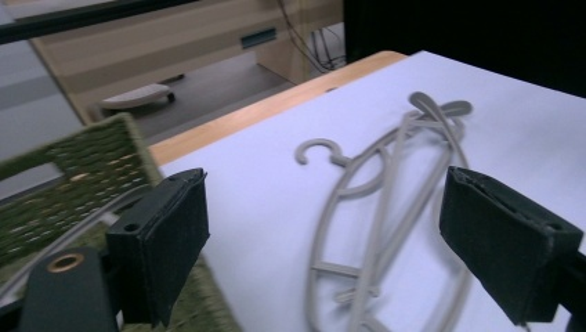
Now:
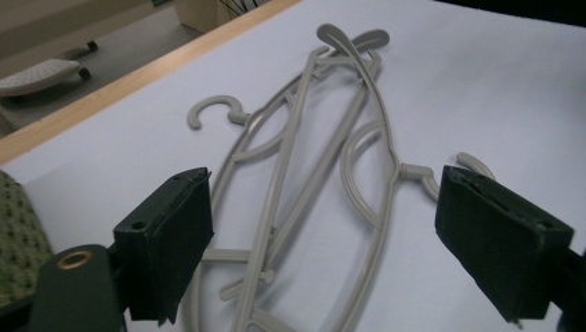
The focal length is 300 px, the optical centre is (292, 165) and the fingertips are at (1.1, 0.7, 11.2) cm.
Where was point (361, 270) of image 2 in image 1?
[450, 301]
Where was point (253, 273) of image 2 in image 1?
[364, 285]
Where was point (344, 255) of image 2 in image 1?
[434, 286]
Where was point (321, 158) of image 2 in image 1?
[413, 203]
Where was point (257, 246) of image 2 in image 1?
[366, 266]
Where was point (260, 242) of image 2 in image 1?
[368, 263]
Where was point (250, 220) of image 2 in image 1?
[354, 245]
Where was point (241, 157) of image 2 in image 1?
[343, 192]
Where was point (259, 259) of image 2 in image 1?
[367, 276]
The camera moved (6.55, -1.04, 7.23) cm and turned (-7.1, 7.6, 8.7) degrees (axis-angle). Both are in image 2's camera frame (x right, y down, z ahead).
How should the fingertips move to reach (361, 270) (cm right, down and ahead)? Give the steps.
Match in image 1: (450, 301)
Lens distortion: small
Corrected for the turn = (450, 301) rotated by (7.1, -7.6, -8.7) degrees = (411, 232)
Shift in x = 411 - 361 = 50 px
Pixels from centre = 411 - 292 = 119 px
Depth = (focal length * move right - pixels from centre * move ahead) / shift = (300 * 6.55 - 119 * 7.23) / 50 = (1965 - 860.37) / 50 = 1104.63 / 50 = 22.1 cm
Right of the camera = (x - centre x) * depth / focal length = (361 - 292) * 22.1 / 300 = 5.1 cm
Down from the camera = (y - centre y) * depth / focal length = (270 - 165) * 22.1 / 300 = 7.7 cm
Offset = (right, down, depth) - fingertips = (5.1, 7.7, 22.1) - (1.1, 0.7, 11.2) = (4.0, 7.0, 10.9) cm
Between the fingers? no
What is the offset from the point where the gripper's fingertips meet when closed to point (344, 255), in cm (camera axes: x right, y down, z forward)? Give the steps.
Match in image 1: (434, 286)
Lens distortion: small
Corrected for the turn = (434, 286) rotated by (7.1, -7.6, -8.7) degrees = (396, 222)
Shift in x = 396 - 344 = 52 px
Pixels from centre = 396 - 292 = 104 px
Depth = (focal length * move right - pixels from centre * move ahead) / shift = (300 * 6.55 - 104 * 7.23) / 52 = (1965 - 751.92) / 52 = 1213.08 / 52 = 23.3 cm
Right of the camera = (x - centre x) * depth / focal length = (344 - 292) * 23.3 / 300 = 4.0 cm
Down from the camera = (y - centre y) * depth / focal length = (255 - 165) * 23.3 / 300 = 7.0 cm
Offset = (right, down, depth) - fingertips = (4.0, 7.0, 23.3) - (1.1, 0.7, 11.2) = (2.9, 6.3, 12.1) cm
Between the fingers? no
